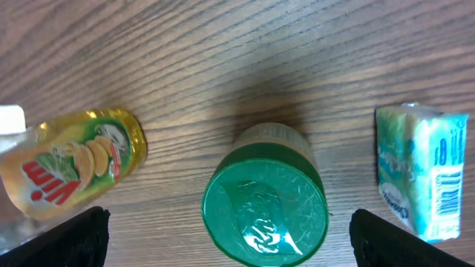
**Question:** what's the x/y/z offset of the teal packet from the fingertips in centimetres? camera axes: x right, y down, z forward
**Answer:** (10.1, -3.5, 3.5)

**Question:** Report the 3D vector pointing from the gripper's fingertips to the green-lidded jar. Axes: x right, y down, z forward. Units: centimetres.
**Answer:** (1.5, 0.3, 2.7)

